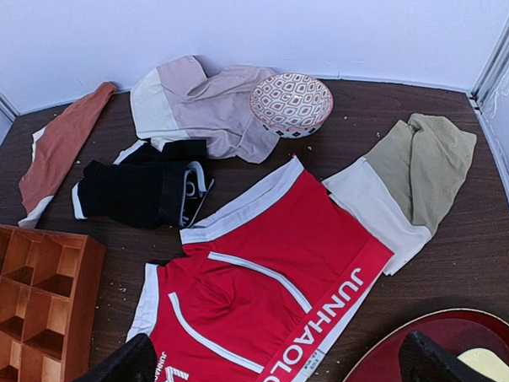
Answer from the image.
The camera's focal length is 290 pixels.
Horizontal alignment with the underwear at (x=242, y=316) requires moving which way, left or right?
I'm going with left.
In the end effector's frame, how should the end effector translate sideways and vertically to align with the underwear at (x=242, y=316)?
Go 3.6 centimetres left and 14.8 centimetres down.
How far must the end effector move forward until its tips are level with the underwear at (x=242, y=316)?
15.9 centimetres along the approach axis.
